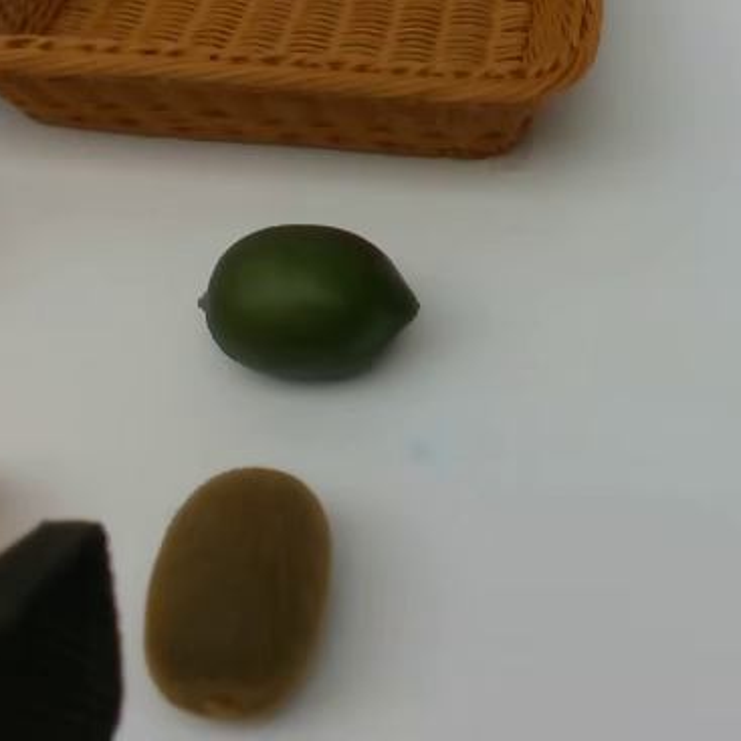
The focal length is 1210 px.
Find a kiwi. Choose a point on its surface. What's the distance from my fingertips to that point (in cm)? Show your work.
Where the fingertips would meet: at (546, 577), depth: about 12.0 cm
Kiwi: at (237, 588), depth: about 36.4 cm
Ahead = object depth - fingertip depth = 36.4 - 12.0 = 24.4 cm
Right of the fingertips: about -8.2 cm
Down from the fingertips: about 6.5 cm
Distance = sqrt(ahead^2 + right^2 + down^2) = sqrt(24.4^2 + (-8.2)^2 + 6.5^2) = 26.5 cm
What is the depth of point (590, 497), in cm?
44.0
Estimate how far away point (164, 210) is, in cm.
53.9
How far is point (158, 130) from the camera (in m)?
0.563
